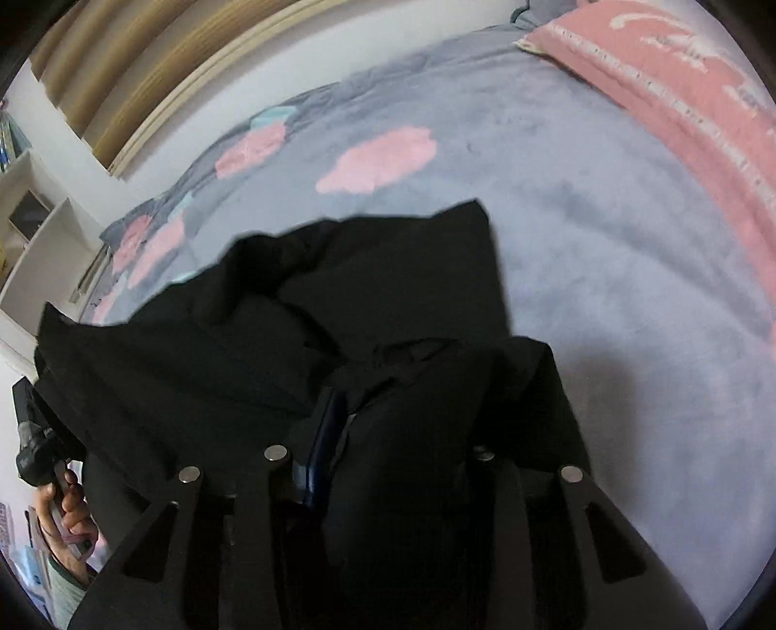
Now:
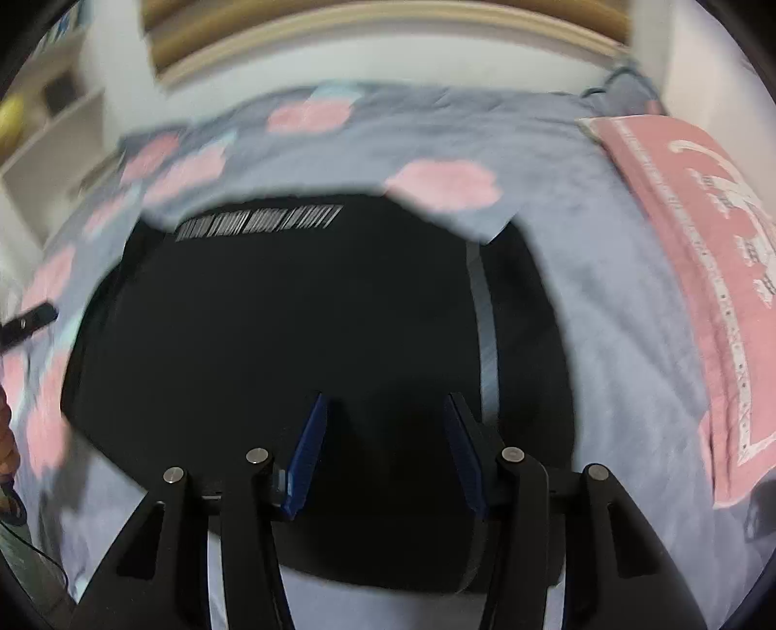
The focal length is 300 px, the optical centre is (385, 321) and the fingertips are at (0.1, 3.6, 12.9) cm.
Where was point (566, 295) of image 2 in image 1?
[543, 229]
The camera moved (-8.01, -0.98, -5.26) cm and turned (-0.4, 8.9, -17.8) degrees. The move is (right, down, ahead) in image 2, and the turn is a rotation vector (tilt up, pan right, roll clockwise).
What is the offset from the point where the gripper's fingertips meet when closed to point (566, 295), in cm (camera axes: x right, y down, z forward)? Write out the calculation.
In image 1: (543, 229)
Lens distortion: too large to triangulate
Depth ≈ 26.3 cm
Right of the camera ≈ 18.3 cm
Down from the camera ≈ -2.6 cm
From the fingertips = (right, down, depth) − fingertips = (18.3, -2.6, 26.3) − (0.1, 3.6, 12.9) = (18.2, -6.2, 13.4) cm
Between the fingers? no
